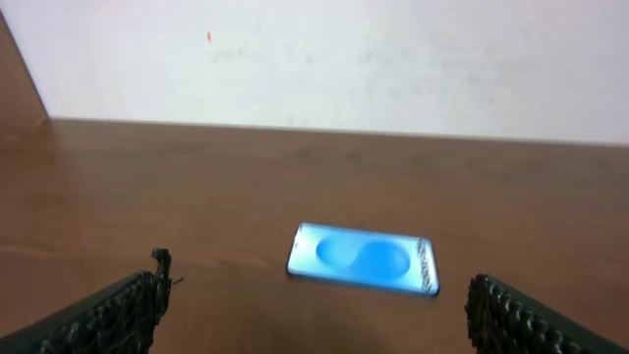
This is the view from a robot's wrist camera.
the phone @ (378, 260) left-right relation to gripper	right
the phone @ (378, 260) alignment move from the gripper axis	6.8 cm right and 16.3 cm down
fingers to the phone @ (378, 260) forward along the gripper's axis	20.3 cm
